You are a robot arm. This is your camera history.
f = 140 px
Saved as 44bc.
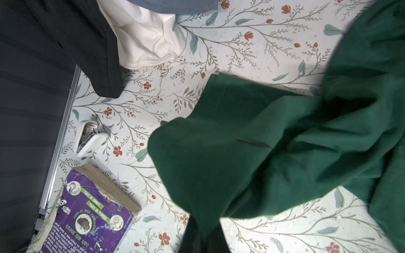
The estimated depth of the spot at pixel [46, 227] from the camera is 0.230 m.
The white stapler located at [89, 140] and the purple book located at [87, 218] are 0.119 m apart.
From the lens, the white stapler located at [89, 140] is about 0.242 m away.
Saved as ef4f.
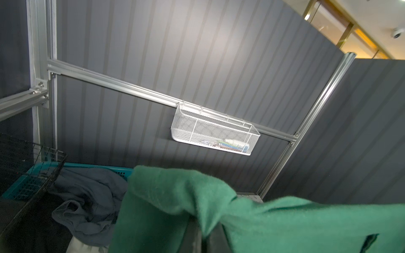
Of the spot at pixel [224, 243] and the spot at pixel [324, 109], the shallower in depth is the spot at pixel [224, 243].
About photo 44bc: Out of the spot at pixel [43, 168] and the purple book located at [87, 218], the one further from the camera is the spot at pixel [43, 168].
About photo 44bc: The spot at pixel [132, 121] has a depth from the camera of 0.265 m.
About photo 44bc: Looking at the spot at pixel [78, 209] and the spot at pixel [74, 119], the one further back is the spot at pixel [74, 119].
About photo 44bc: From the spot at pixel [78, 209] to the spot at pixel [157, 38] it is 0.309 m.
